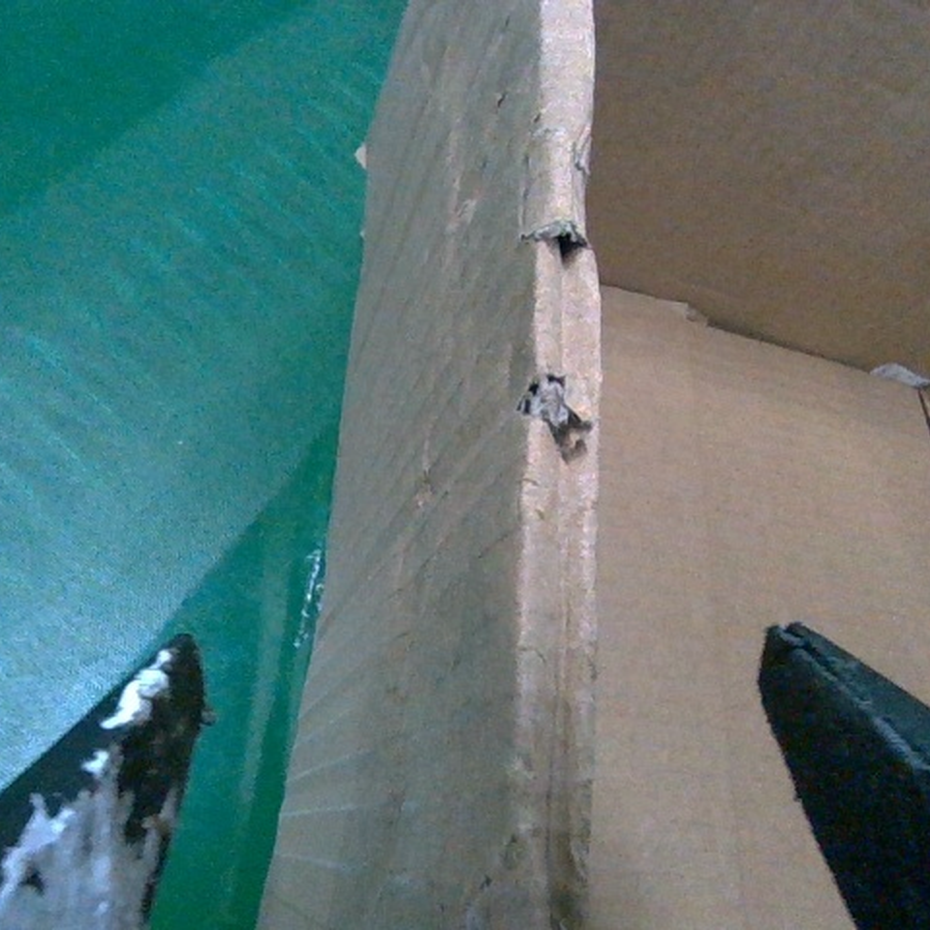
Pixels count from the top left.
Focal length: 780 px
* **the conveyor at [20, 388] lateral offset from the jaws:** left 0.147m
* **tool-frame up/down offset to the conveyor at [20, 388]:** down 0.039m
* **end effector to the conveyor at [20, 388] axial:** 0.175m
